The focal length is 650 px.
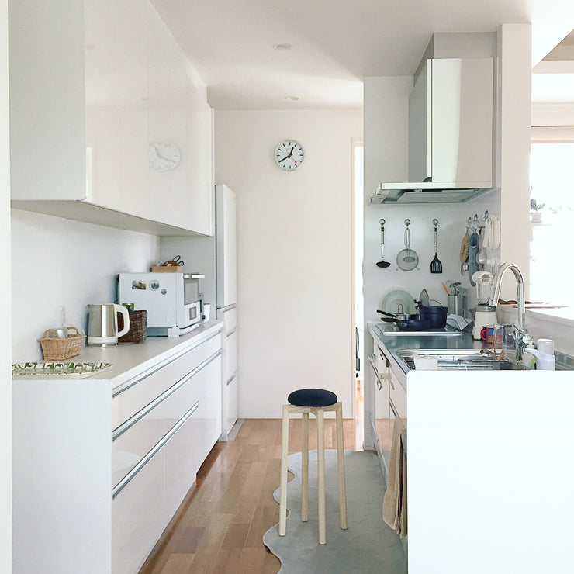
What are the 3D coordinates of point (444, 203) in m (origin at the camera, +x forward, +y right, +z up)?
(4.39, 1.07, 0.57)

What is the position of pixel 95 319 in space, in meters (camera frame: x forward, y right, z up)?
(3.09, -0.91, -0.16)

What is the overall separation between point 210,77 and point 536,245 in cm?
305

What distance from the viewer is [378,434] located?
3578 millimetres

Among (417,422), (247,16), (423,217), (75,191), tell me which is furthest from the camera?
(423,217)

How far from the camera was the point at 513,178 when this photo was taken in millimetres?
3516

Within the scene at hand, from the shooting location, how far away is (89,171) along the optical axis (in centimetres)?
227

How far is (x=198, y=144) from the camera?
425 cm

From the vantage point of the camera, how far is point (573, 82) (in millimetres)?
4703

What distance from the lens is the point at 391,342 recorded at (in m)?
3.28

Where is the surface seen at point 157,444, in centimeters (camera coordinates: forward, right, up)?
(275, -55, -67)

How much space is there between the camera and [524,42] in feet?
11.7

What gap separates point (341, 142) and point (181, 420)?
9.87 ft

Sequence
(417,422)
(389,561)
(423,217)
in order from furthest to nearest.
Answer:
(423,217) → (389,561) → (417,422)

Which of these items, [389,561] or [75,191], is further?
[389,561]

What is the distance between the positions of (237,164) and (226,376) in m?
1.79

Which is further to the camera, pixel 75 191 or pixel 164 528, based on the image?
pixel 164 528

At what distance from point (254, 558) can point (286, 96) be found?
11.1ft

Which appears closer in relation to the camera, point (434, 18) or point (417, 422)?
point (417, 422)

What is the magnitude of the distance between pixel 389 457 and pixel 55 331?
5.10 feet

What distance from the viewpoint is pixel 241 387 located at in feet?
18.0

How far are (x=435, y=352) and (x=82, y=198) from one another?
64.6 inches

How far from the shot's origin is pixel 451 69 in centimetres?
357
